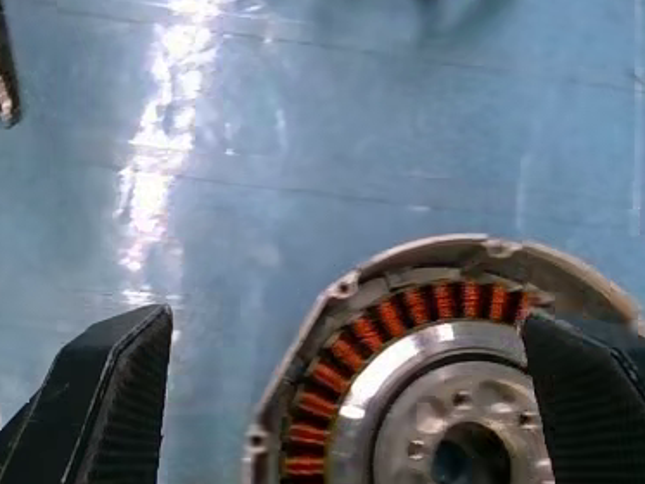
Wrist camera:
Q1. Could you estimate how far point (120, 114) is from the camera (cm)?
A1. 17.5 cm

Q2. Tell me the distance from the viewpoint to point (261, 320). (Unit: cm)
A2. 16.8 cm

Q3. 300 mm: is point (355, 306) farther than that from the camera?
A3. No

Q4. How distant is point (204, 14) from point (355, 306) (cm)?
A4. 9.2 cm

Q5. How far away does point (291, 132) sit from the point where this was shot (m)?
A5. 0.182 m

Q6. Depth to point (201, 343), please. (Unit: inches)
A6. 6.5 in

